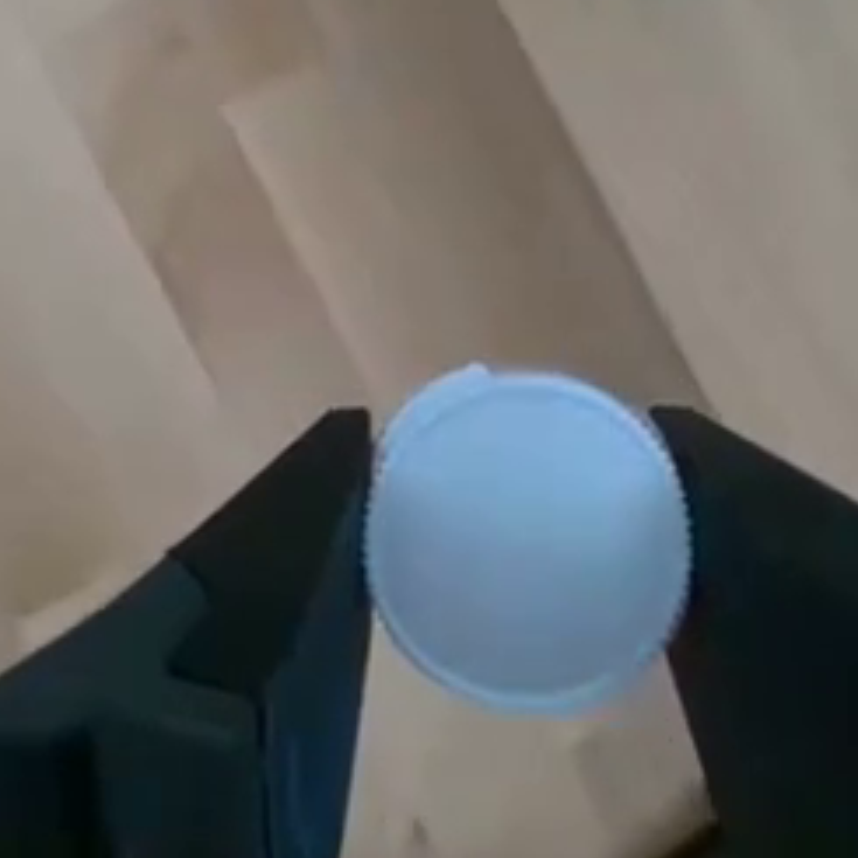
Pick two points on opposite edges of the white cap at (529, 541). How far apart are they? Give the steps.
Actual size ≈ 2.7 cm
Endpoints: (513, 707), (546, 373)
Apparent size = sqrt((546 - 513)^2 + (707 - 373)^2) = 336 px
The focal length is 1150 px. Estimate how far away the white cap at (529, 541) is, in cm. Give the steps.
Depth = focal length * actual size / apparent size = 1150 * 2.7 / 336 = 9.2 cm
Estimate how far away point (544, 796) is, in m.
0.405
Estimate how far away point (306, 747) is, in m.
0.077
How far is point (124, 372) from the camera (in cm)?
38.5
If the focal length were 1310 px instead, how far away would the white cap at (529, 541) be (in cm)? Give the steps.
Depth = focal length * actual size / apparent size = 1310 * 2.7 / 336 = 10.5 cm
